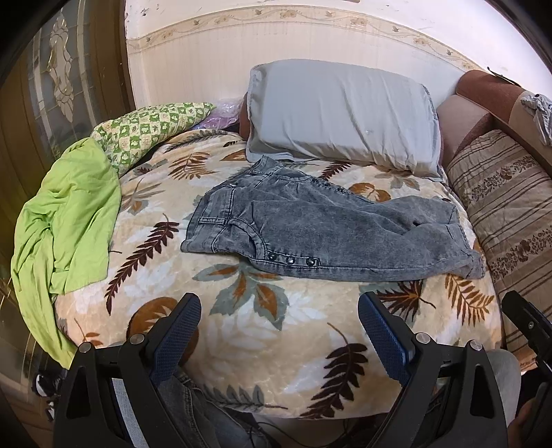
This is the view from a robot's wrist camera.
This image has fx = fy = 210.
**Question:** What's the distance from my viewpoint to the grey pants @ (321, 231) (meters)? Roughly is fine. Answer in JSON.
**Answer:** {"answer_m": 0.34}

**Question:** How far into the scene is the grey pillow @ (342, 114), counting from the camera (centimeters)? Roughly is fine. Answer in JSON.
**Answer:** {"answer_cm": 51}

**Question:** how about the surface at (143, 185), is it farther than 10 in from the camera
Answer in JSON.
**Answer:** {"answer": true}

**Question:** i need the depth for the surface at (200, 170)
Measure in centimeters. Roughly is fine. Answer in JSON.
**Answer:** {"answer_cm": 54}

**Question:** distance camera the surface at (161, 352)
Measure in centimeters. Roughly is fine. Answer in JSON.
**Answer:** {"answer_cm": 7}

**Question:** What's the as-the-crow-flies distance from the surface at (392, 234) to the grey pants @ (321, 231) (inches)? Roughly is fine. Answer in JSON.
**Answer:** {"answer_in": 5}

